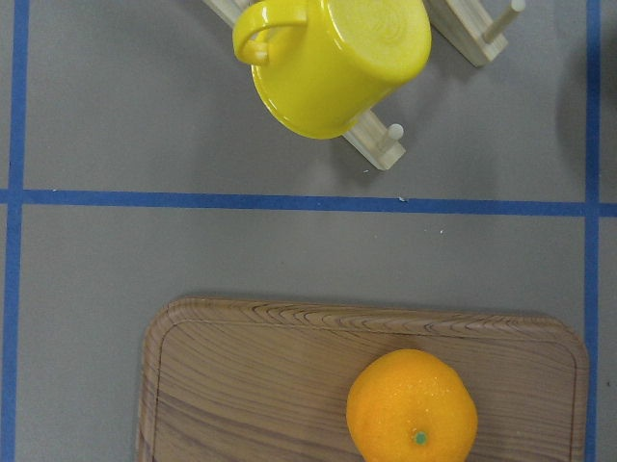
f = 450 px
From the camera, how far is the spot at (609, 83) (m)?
around 0.318 m

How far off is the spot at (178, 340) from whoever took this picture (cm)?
around 29.4 cm

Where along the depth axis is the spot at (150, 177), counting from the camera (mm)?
around 309 mm

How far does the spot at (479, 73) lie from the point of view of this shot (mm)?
around 316 mm

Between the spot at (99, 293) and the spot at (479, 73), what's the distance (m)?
around 0.306 m

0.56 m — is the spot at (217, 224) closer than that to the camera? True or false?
true

